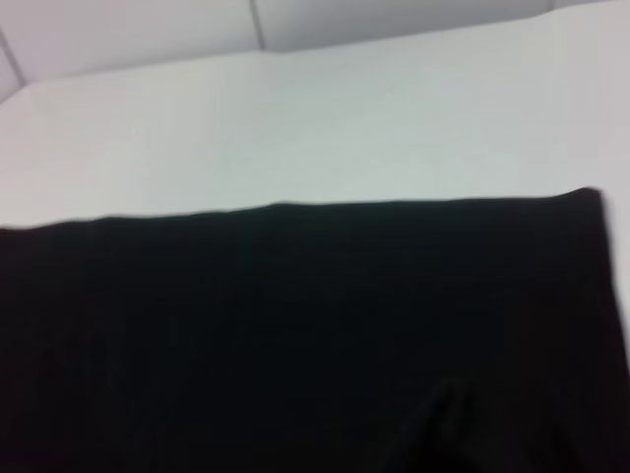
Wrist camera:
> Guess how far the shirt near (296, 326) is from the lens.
Roughly 38.5cm.
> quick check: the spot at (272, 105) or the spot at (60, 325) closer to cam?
The spot at (60, 325) is closest.
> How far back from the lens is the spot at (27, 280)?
About 49.9cm.
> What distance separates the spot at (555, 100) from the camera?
Maybe 56.4cm.
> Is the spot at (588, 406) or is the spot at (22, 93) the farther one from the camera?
The more distant is the spot at (22, 93).
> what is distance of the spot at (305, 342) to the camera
37.2cm or so.
